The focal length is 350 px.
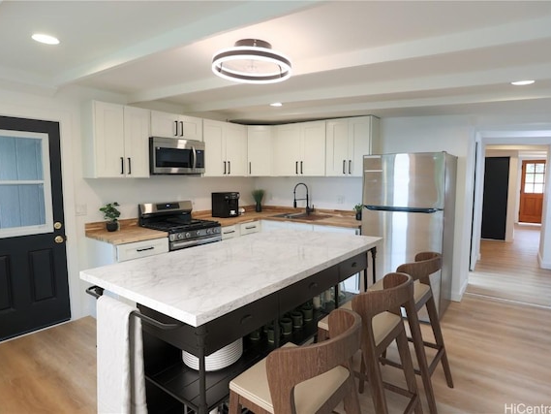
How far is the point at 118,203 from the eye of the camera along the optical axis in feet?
12.5

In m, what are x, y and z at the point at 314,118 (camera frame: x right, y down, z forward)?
(0.52, -1.18, 4.63)

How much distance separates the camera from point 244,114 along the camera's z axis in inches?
186

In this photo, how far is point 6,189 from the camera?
3.08 meters

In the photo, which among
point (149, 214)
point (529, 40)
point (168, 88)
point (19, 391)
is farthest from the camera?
point (149, 214)

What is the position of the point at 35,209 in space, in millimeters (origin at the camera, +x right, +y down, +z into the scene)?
(-2282, 28, 3267)

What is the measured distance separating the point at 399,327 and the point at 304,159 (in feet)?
9.89

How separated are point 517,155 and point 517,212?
4.25 metres

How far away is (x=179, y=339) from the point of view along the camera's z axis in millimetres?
1484

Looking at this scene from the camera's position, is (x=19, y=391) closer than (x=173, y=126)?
Yes

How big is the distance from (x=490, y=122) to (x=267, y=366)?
4.20m

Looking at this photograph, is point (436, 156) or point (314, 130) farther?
point (314, 130)

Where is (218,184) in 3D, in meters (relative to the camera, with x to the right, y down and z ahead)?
(-0.82, -0.32, 4.97)

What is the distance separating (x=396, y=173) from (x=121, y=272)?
2.83 m

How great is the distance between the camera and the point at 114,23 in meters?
2.03

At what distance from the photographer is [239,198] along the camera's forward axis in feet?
17.4

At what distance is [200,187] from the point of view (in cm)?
471

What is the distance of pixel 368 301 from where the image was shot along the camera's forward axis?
163 cm

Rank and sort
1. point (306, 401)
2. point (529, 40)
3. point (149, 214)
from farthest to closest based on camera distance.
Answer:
1. point (149, 214)
2. point (529, 40)
3. point (306, 401)

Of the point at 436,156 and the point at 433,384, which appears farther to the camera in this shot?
the point at 436,156

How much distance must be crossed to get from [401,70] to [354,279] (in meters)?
2.42

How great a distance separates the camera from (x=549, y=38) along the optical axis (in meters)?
1.91

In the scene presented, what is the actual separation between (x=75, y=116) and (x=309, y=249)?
9.11 ft
